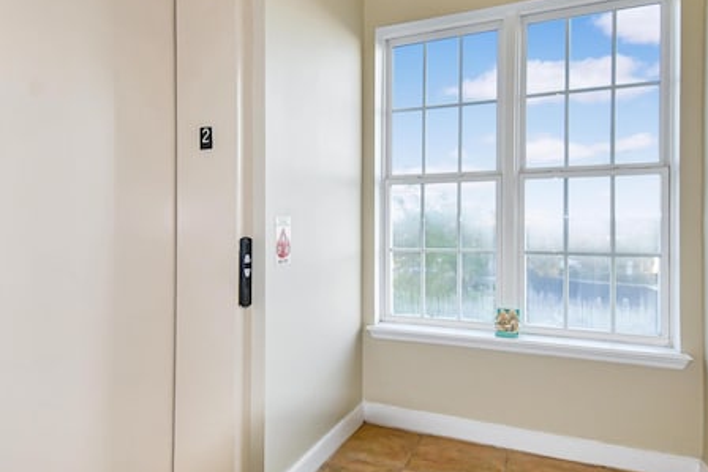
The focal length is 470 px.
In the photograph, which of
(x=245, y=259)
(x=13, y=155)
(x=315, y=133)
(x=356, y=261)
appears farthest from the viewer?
(x=356, y=261)

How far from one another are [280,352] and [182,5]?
5.04 ft

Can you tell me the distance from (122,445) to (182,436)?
0.25 meters

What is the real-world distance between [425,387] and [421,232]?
920mm

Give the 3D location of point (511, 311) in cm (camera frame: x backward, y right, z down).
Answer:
(-265, 88, 42)

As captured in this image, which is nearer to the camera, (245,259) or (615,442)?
(245,259)

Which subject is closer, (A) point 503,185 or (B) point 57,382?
(B) point 57,382

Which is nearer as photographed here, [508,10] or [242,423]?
[242,423]

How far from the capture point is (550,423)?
2551 mm

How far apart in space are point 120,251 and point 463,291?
6.21 feet

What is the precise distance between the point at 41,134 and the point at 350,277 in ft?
5.67

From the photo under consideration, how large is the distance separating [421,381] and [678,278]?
4.73ft

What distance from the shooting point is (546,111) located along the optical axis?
103 inches

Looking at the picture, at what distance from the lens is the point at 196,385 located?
6.27 ft

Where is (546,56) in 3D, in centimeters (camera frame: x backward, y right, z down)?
(-260, 107, -101)

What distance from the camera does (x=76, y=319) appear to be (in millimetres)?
1554

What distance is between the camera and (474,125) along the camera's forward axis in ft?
9.05

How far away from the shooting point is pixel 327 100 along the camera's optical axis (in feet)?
8.00

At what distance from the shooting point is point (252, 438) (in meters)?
1.96

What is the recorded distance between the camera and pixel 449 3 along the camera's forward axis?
2704 mm

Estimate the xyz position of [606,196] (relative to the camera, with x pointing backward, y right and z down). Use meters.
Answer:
(-2.52, 1.34, -0.21)

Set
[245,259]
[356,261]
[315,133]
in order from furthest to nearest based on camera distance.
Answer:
1. [356,261]
2. [315,133]
3. [245,259]

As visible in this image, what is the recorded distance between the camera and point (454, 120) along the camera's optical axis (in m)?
2.81
